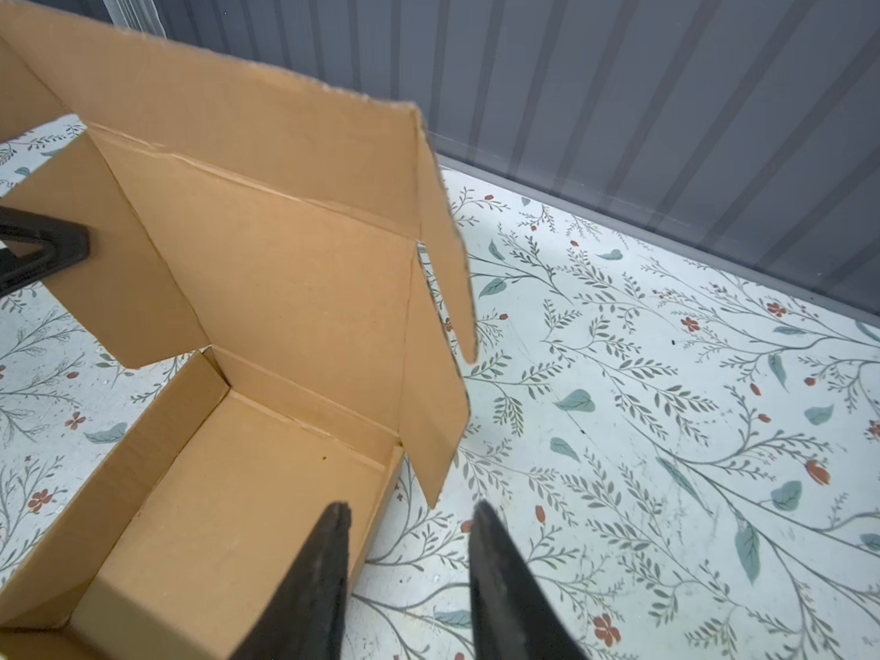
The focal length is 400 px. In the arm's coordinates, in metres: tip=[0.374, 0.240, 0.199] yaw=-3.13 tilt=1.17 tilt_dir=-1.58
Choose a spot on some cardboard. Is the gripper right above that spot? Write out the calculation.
Cardboard: pixel (251, 188)
Where the gripper would land: (388, 601)
Offset right in the picture ≈ -0.055 m
Offset up in the picture ≈ 0.096 m
Picture right, in the arm's axes = (cos(yaw), sin(yaw)) = (cos(-3.13), sin(-3.13)) = (-1.000, -0.012)
Picture up, in the arm's axes = (-sin(yaw), cos(yaw)) = (0.012, -1.000)
Move = offset right × picture right + offset up × picture up = -0.055 × (-1.000, -0.012) + 0.096 × (0.012, -1.000) = (0.056, -0.095) m
Target = tip + move = (0.374, 0.240) + (0.056, -0.095) = (0.430, 0.145) m
Distance to move = √(0.056² + (-0.095)²) = 0.110 m
Lined up (within 0.02 m)? 0.110 ≥ 0.02, so no
